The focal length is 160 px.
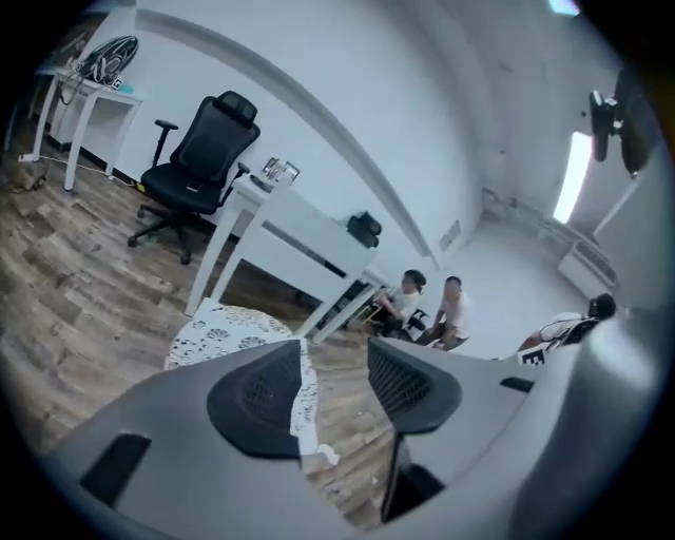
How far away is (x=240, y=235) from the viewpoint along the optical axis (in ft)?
4.70

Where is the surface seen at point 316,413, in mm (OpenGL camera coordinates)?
(-110, -850, -721)

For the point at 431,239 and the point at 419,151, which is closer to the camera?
the point at 419,151

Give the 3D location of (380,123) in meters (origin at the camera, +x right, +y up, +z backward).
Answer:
(0.418, 1.356, -1.173)

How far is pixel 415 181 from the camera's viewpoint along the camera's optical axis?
1.68 m

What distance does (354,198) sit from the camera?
1.67 metres

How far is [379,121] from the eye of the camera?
1158 millimetres

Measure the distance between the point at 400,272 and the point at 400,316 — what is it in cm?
103.1

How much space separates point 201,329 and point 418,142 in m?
2.28

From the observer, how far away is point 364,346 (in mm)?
1696

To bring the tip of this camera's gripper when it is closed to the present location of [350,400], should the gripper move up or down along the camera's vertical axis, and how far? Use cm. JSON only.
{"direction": "down", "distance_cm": 92.0}

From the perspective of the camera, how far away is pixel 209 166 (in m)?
0.87

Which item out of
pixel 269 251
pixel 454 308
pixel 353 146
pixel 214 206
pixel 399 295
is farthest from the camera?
pixel 399 295

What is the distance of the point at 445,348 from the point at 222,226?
2400 millimetres

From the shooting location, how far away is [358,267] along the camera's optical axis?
51.3 centimetres

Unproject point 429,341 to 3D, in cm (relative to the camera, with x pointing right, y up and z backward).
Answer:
(128.0, -101.5, -187.4)

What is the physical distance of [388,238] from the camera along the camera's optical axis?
2.18 meters

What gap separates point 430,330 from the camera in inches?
74.79

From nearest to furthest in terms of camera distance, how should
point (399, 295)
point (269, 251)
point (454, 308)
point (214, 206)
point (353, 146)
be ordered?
point (269, 251) → point (214, 206) → point (353, 146) → point (454, 308) → point (399, 295)

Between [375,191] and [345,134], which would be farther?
[375,191]

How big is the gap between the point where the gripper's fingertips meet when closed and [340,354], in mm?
1402

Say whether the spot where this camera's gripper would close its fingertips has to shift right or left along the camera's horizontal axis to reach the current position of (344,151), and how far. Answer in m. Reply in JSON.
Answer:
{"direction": "right", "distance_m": 0.073}

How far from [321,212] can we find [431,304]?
11.584 ft

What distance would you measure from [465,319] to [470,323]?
5.10 inches

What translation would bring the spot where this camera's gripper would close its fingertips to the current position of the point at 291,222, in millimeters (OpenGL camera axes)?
(-126, 173, -295)

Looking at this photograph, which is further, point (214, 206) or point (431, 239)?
point (431, 239)

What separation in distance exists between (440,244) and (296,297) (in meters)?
2.62
